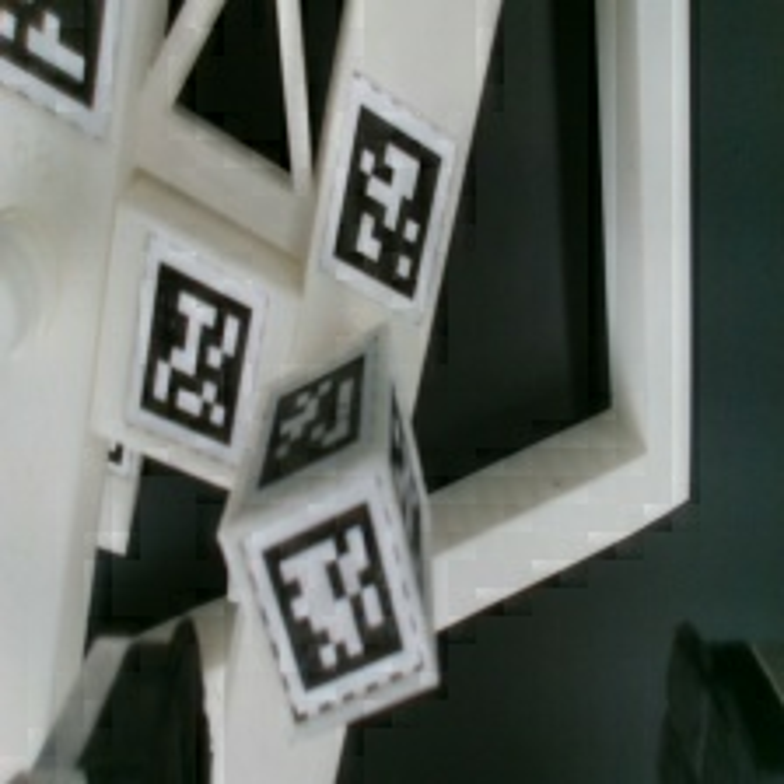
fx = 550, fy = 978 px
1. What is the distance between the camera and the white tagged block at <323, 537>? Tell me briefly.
Roughly 0.095 meters.
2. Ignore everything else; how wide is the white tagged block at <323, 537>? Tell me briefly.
Looks like 0.039 meters.
